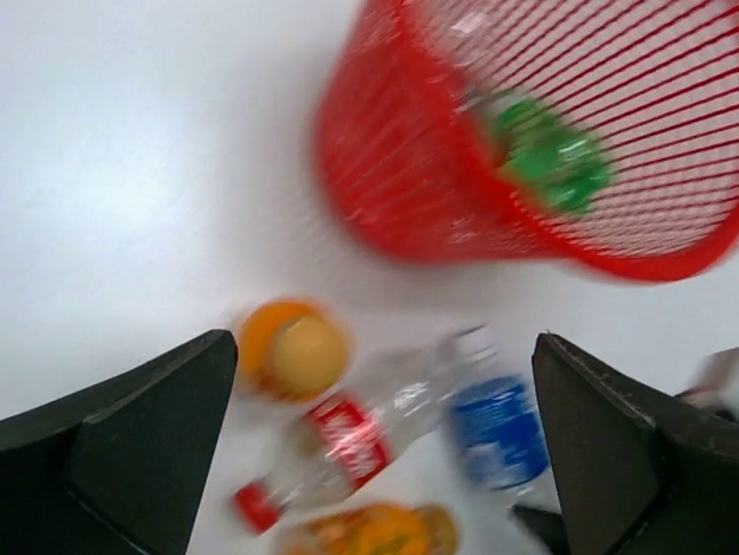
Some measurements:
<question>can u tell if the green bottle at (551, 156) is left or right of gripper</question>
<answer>Right</answer>
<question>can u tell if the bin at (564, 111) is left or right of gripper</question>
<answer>Right</answer>
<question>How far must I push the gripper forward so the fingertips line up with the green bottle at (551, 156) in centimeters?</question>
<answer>21.1 centimetres</answer>
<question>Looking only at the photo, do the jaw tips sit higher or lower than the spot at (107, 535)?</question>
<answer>Higher</answer>
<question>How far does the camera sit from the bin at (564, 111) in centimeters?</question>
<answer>40.9 centimetres</answer>
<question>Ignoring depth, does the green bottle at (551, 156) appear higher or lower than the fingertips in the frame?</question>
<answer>Higher</answer>
